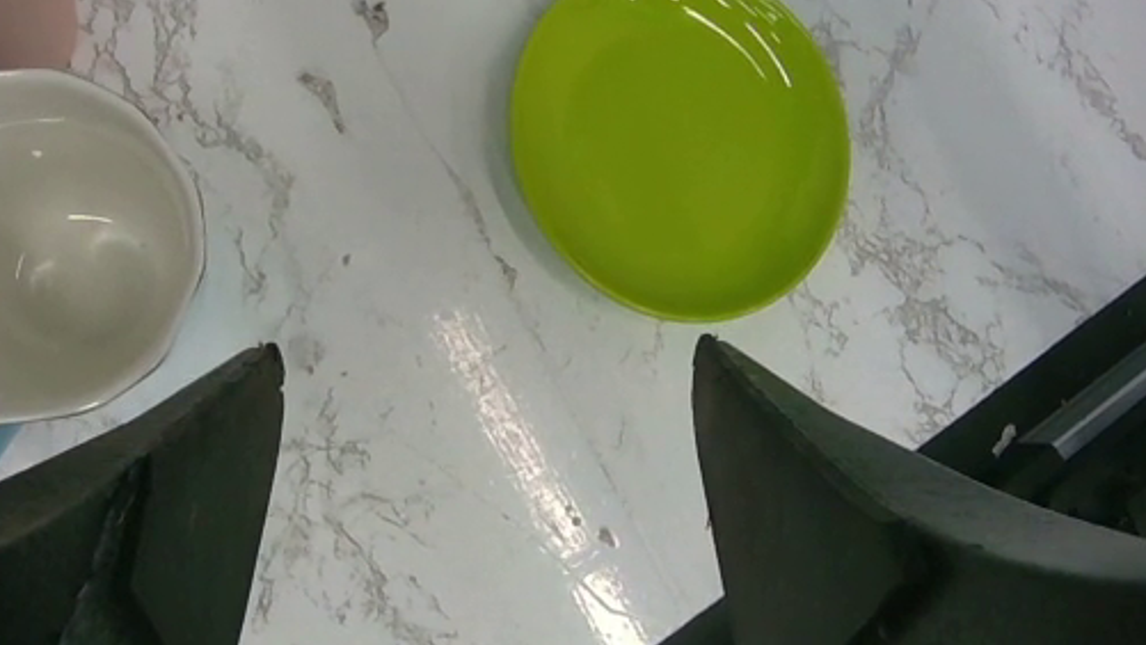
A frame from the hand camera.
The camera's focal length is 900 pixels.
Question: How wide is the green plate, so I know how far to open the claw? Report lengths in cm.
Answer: ~14.9 centimeters

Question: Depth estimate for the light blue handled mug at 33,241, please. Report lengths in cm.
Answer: ~30.3 centimeters

